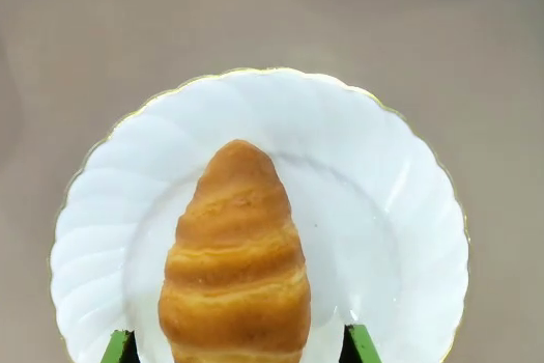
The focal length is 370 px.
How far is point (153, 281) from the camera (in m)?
0.19
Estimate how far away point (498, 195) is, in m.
0.17
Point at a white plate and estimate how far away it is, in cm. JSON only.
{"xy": [389, 175], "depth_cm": 16.2}
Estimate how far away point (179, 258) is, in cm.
15.7
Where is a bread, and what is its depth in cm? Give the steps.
Location: (235, 278)
Edge pixels: (166, 261), (310, 306)
Apparent size = √((310 - 166)² + (306 - 261)²) = 151 px
True size ≈ 6.4 cm
Distance from the camera = focal length × true size / apparent size = 370 × 6.4 / 151 = 15.7 cm
